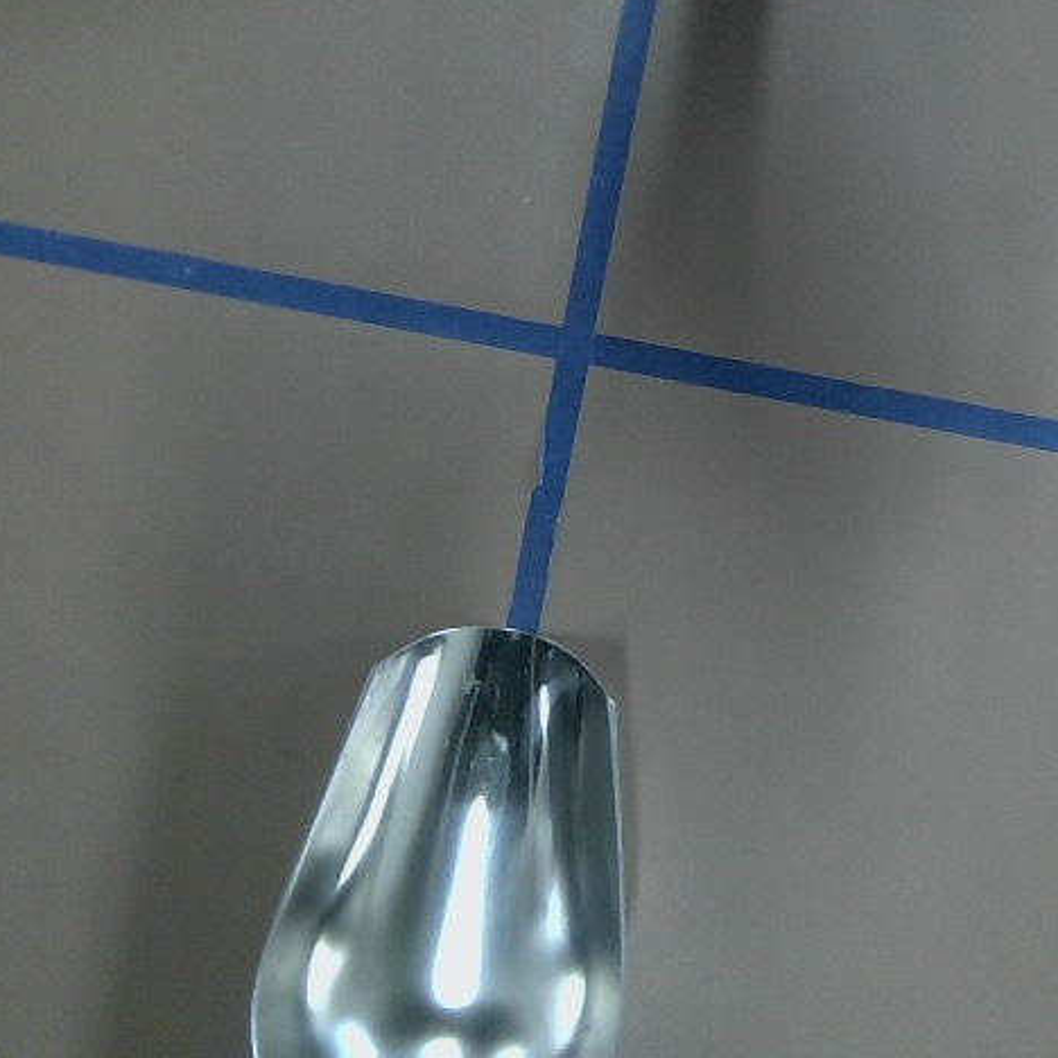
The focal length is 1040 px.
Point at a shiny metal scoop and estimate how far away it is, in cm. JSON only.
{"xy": [466, 878], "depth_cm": 29.0}
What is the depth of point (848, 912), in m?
0.325
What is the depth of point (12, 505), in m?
0.311
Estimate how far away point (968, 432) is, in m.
0.329
